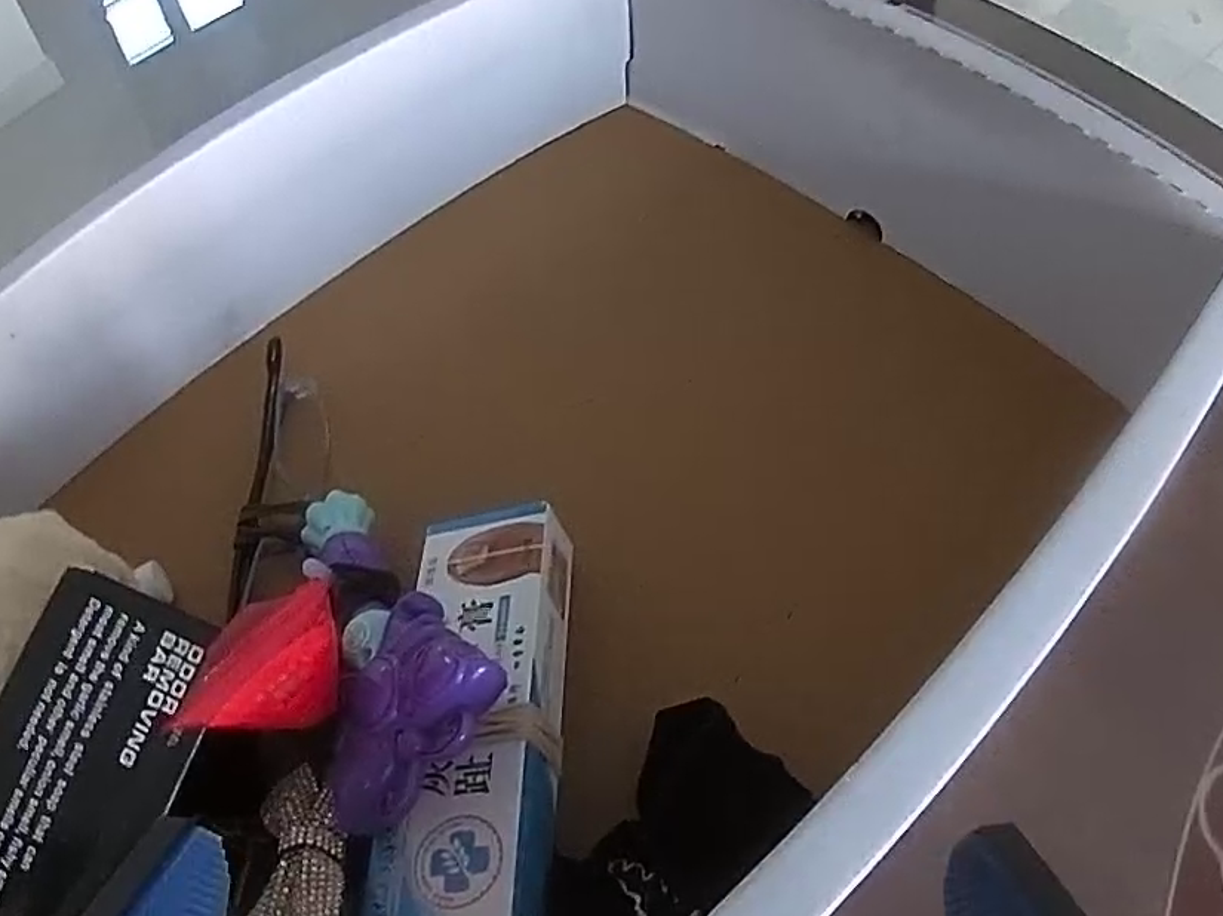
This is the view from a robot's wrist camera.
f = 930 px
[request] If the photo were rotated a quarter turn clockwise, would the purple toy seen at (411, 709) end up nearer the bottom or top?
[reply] top
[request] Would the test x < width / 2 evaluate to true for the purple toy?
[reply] yes
